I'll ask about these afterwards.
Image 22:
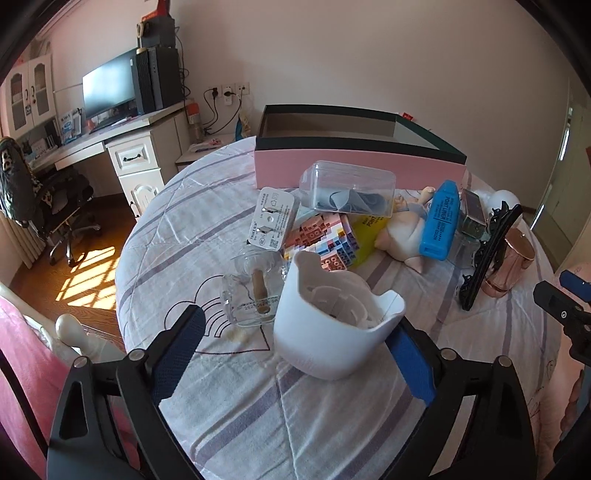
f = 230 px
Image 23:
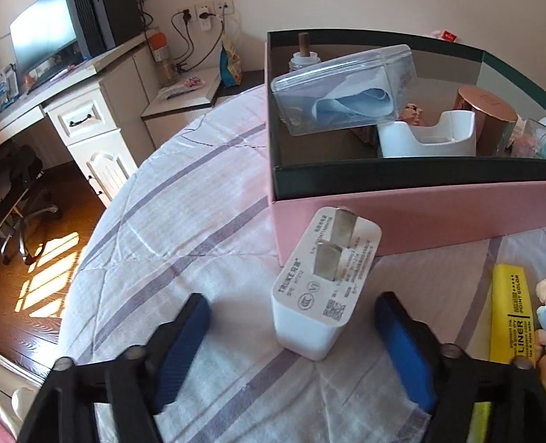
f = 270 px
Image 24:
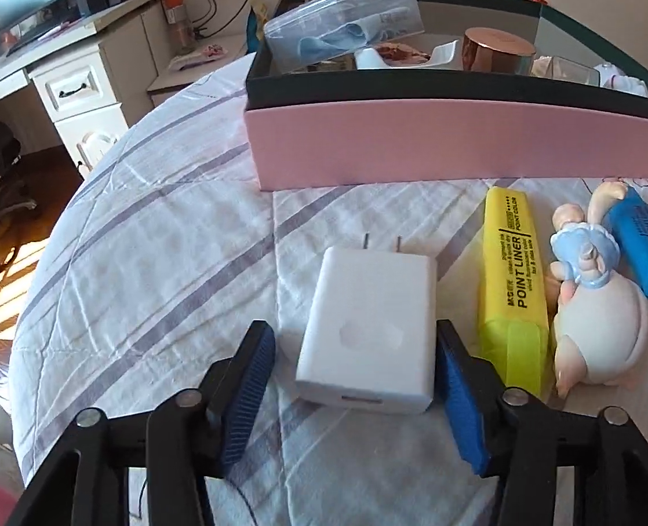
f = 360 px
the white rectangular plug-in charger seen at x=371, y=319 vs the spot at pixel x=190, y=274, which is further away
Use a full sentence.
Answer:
Comparing the white rectangular plug-in charger seen at x=371, y=319 with the spot at pixel x=190, y=274, the object at greater depth is the spot at pixel x=190, y=274.
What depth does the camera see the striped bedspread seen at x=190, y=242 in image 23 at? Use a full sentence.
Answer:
The striped bedspread seen at x=190, y=242 in image 23 is at a depth of 14.2 centimetres.
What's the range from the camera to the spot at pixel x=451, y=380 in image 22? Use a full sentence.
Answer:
The spot at pixel x=451, y=380 in image 22 is at a depth of 4.9 centimetres.
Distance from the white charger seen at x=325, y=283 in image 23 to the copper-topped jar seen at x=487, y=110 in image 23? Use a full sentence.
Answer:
Taking depth into account, the copper-topped jar seen at x=487, y=110 in image 23 and the white charger seen at x=325, y=283 in image 23 are 14.9 centimetres apart.
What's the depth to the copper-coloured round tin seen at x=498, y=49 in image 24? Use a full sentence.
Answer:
The copper-coloured round tin seen at x=498, y=49 in image 24 sits 15.5 centimetres from the camera.
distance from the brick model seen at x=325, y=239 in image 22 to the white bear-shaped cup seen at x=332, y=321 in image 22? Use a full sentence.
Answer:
The distance of the brick model seen at x=325, y=239 in image 22 from the white bear-shaped cup seen at x=332, y=321 in image 22 is about 6.7 centimetres.
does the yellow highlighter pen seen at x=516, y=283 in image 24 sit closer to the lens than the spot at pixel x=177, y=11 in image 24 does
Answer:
yes
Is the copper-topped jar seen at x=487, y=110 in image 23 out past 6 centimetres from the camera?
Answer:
yes
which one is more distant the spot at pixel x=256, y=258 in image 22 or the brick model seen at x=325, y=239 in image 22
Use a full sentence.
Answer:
Of the spot at pixel x=256, y=258 in image 22 and the brick model seen at x=325, y=239 in image 22, the one sitting further away is the spot at pixel x=256, y=258 in image 22.
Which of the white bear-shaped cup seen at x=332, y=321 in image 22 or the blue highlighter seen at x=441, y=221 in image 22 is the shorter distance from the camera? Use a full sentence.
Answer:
Comparing the white bear-shaped cup seen at x=332, y=321 in image 22 and the blue highlighter seen at x=441, y=221 in image 22, the smaller distance from the camera belongs to the white bear-shaped cup.
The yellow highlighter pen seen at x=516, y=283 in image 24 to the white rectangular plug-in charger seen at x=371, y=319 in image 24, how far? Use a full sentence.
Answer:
A string stretched from the yellow highlighter pen seen at x=516, y=283 in image 24 to the white rectangular plug-in charger seen at x=371, y=319 in image 24 would measure 5.6 centimetres.
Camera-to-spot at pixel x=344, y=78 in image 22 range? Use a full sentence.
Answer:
The scene depth at the spot at pixel x=344, y=78 in image 22 is 108.2 centimetres.
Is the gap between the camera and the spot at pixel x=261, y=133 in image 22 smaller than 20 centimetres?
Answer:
no
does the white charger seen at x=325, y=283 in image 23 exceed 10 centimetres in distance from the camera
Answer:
no
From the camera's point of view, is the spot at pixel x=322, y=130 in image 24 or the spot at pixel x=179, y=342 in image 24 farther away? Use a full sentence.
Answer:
From the camera's viewpoint, the farther of the spot at pixel x=179, y=342 in image 24 and the spot at pixel x=322, y=130 in image 24 is the spot at pixel x=322, y=130 in image 24.
